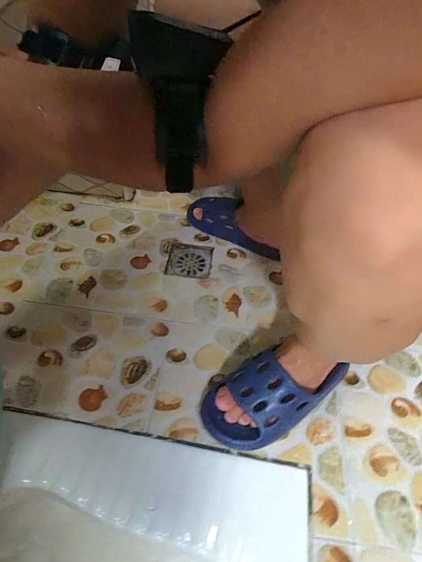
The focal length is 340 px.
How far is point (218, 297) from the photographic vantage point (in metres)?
0.68

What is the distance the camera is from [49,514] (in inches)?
20.74

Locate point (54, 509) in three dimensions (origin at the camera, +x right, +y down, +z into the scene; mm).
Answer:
(-246, 360, 532)

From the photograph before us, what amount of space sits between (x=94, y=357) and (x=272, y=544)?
0.38 m

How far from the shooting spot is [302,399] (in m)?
0.50

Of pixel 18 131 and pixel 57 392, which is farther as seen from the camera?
pixel 57 392

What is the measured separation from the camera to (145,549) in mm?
524

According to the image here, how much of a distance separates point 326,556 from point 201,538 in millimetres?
161

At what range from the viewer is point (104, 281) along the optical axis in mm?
695

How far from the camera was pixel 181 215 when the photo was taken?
0.82 metres

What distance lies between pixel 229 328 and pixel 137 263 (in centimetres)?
25.1

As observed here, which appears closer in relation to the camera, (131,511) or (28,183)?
(28,183)

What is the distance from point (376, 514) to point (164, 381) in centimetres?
35.5

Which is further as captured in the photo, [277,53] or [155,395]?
[155,395]

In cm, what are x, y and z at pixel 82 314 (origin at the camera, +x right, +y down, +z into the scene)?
(-24.4, 6.4, 64.0)

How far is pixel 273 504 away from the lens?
464 mm

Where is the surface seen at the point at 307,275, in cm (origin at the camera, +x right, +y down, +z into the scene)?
(5.4, -0.3, 18.8)

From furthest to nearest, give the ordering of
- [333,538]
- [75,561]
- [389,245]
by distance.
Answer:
1. [75,561]
2. [333,538]
3. [389,245]

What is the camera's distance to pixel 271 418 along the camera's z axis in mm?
495

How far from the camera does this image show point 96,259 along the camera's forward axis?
2.422ft

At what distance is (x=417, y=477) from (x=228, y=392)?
29.4cm

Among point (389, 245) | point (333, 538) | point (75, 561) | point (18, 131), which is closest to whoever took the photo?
point (389, 245)

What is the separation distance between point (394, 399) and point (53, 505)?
0.57 meters
